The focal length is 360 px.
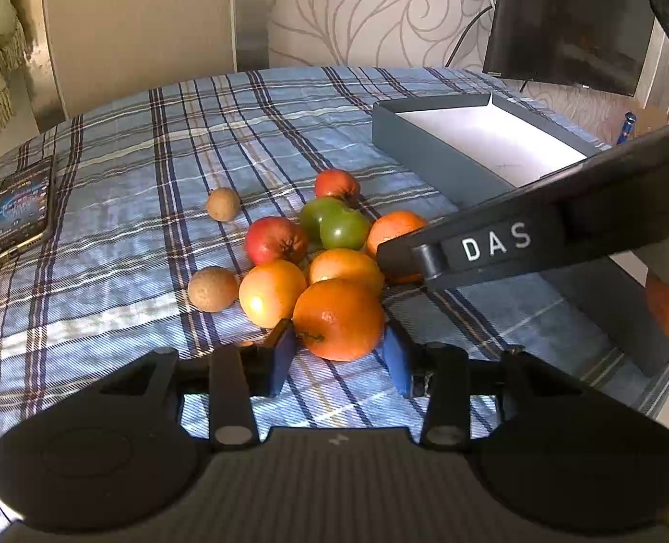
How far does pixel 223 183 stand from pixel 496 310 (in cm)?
22.0

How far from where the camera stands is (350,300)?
0.140m

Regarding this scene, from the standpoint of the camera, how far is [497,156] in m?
0.318

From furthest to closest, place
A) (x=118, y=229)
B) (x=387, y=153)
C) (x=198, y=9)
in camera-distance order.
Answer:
(x=198, y=9)
(x=387, y=153)
(x=118, y=229)

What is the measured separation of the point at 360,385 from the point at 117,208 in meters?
0.231

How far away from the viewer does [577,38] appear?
641 millimetres

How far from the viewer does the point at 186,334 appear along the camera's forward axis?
176 mm

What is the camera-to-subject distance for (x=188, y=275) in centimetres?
20.4

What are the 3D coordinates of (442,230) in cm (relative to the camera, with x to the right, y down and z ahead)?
(3.1, -1.2, 10.1)

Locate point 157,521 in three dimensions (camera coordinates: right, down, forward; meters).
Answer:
(-0.027, 0.038, 0.039)

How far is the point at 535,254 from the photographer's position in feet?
0.252

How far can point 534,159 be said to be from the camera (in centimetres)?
32.4

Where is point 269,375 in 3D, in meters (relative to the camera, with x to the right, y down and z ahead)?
(-0.019, 0.031, 0.102)

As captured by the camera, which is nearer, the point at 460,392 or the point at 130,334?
the point at 460,392

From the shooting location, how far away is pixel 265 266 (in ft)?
0.572

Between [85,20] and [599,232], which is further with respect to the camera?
[85,20]

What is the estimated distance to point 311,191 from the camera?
0.868ft

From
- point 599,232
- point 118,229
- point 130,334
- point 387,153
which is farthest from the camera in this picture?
point 387,153

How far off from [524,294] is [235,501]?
0.641 feet

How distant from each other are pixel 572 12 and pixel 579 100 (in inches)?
17.72

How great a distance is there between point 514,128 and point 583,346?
11.27 inches

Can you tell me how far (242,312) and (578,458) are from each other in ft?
0.555

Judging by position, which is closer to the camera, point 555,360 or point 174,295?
point 555,360
